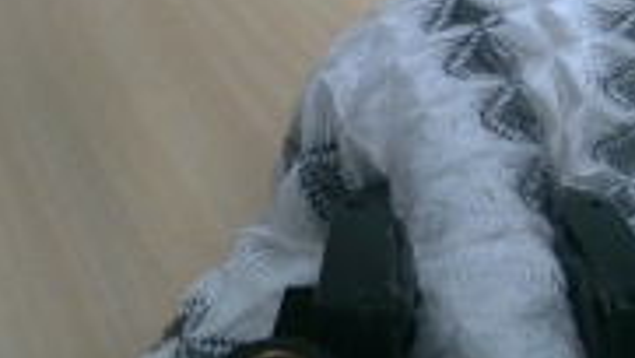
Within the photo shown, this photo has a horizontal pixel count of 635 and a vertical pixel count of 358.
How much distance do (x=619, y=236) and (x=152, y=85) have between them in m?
0.145

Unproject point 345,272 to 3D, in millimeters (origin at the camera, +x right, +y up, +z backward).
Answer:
(3, -10, -78)

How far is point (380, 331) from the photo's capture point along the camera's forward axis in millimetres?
72

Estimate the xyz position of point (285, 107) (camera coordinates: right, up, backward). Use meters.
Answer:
(-0.007, 0.018, -0.190)

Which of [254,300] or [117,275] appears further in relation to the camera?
[117,275]

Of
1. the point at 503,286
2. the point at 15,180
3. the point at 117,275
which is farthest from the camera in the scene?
the point at 15,180

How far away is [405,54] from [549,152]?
0.074 feet

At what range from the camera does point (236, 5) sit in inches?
8.51

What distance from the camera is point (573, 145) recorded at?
0.325ft

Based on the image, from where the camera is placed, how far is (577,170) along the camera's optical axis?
3.88 inches

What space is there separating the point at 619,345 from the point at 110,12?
18.5cm

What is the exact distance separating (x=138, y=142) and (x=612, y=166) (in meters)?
0.123

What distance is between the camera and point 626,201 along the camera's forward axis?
9.6 centimetres

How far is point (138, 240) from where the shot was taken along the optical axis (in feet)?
0.565

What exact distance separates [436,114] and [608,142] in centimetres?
2.5

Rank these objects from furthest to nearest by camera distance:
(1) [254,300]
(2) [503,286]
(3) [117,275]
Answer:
1. (3) [117,275]
2. (1) [254,300]
3. (2) [503,286]

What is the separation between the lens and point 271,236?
0.116 meters

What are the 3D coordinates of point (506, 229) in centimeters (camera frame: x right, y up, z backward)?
(2.1, -0.6, -8.3)

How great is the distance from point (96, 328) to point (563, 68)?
108mm

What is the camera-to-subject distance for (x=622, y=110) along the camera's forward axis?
0.324 ft

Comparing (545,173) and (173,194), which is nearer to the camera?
(545,173)

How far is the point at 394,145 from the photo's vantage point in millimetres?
96

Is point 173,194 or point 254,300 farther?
point 173,194
